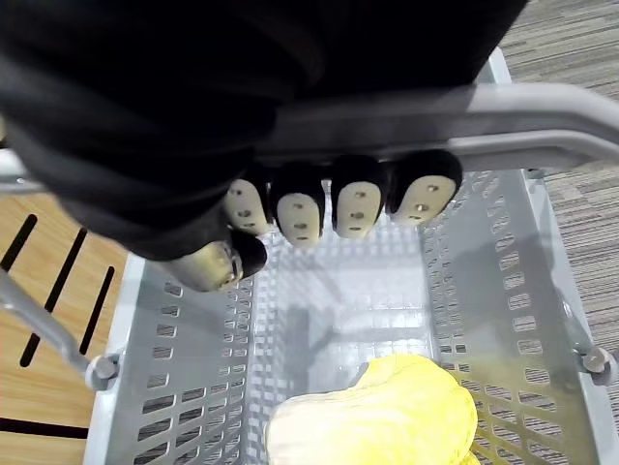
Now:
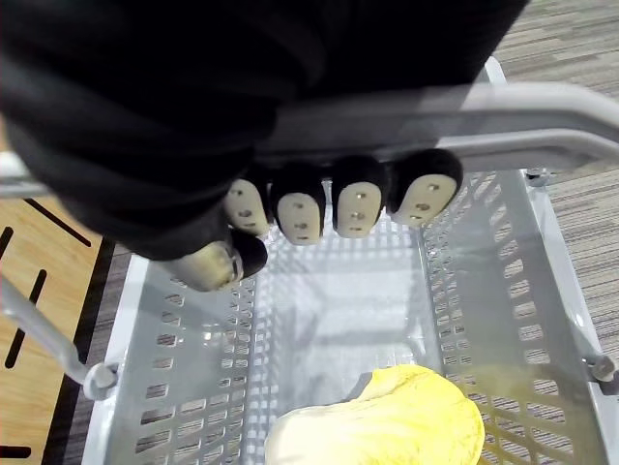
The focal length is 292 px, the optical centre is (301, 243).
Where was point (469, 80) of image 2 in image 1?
on the gripper
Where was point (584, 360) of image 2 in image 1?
moved
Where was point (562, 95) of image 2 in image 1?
on the gripper
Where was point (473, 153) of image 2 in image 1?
on the gripper
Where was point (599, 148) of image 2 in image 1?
on the gripper
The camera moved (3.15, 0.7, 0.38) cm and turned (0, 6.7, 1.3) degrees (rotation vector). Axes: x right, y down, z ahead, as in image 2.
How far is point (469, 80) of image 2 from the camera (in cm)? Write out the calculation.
In image 1: it moves with the camera, so can't triangulate
Estimated depth: about 6.5 cm
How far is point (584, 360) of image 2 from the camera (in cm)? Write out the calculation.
In image 1: it moved, so can't triangulate
Estimated depth: about 13.0 cm
